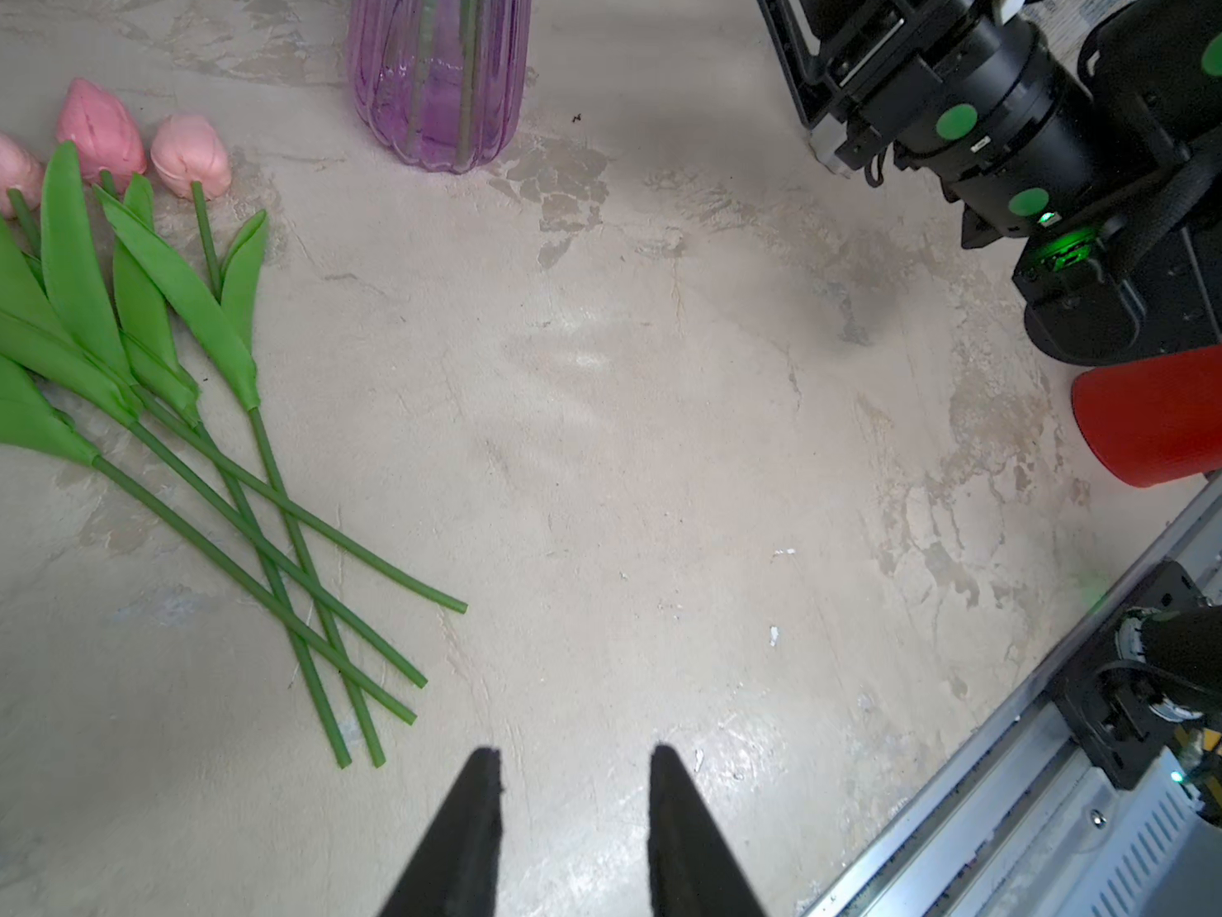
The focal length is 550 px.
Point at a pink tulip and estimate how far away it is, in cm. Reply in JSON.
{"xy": [97, 123], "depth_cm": 26.5}
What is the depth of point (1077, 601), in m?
0.409
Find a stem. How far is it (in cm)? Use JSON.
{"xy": [130, 485], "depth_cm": 24.4}
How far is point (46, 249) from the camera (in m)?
0.245
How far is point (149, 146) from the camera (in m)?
0.306
